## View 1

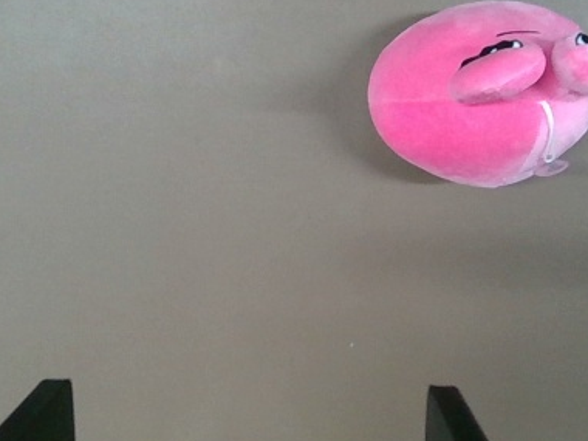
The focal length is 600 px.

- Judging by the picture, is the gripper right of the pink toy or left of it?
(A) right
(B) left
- B
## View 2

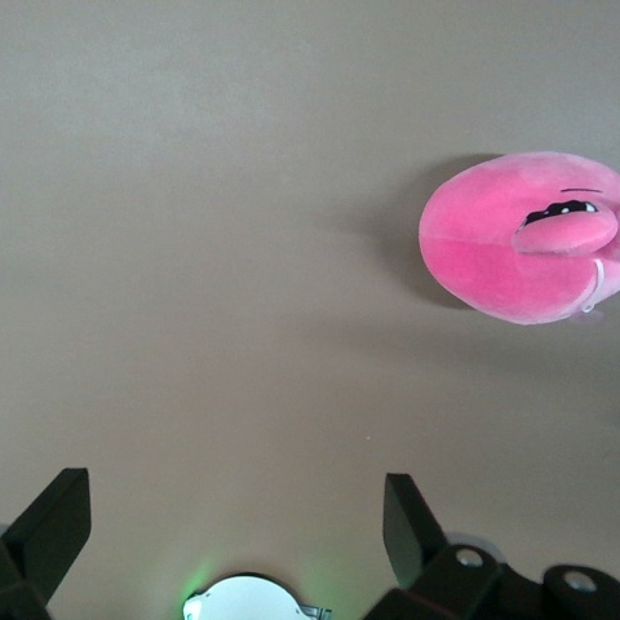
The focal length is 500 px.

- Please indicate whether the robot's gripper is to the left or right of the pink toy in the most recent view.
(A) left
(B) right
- A
